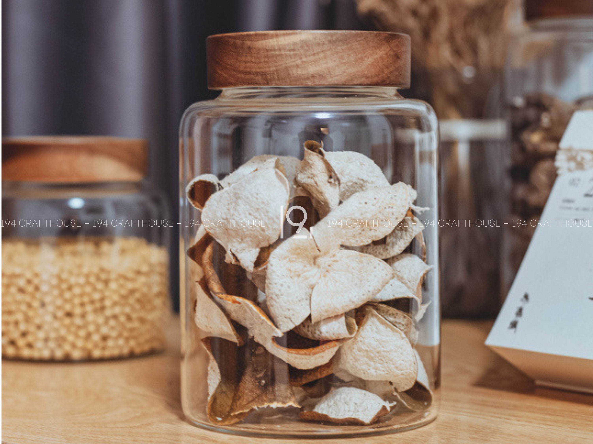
8 cm wide hole, the jar glass body at (286, 137) pass or not
Write 1 for yes and 0 for no.
0
What's the as-the-crow-flies distance from the dried citrus peel at (264, 323) to the wooden lid at (308, 59)?
12.7 cm or so.
Which one's longer overall, the wooden lid at (308, 59) or the dried citrus peel at (264, 323)?
The wooden lid comes out bigger.
